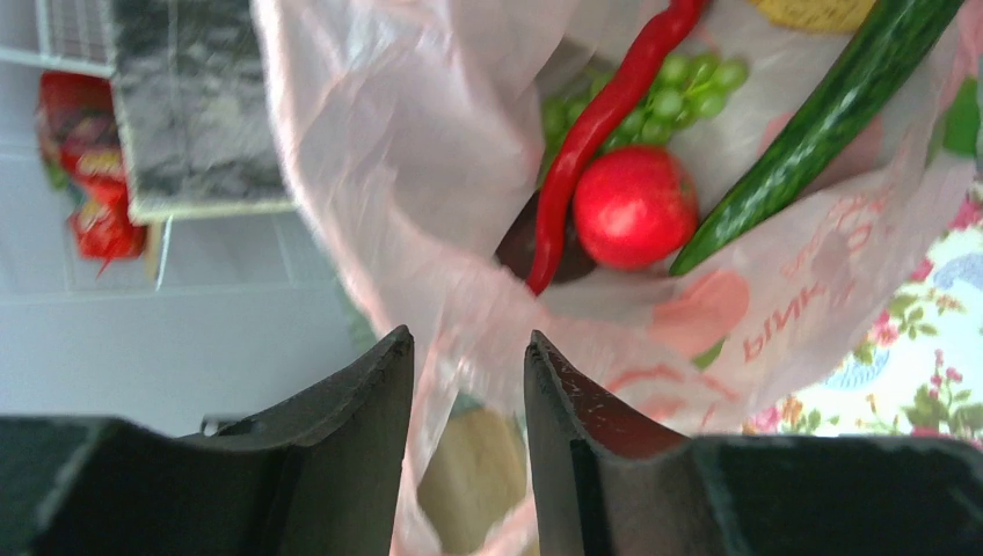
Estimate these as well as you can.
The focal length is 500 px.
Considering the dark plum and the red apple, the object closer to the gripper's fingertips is the red apple.
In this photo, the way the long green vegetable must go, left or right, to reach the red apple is left.
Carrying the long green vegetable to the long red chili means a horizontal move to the left in the frame.
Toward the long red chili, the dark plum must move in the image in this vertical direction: up.
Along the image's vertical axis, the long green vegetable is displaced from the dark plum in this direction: up.
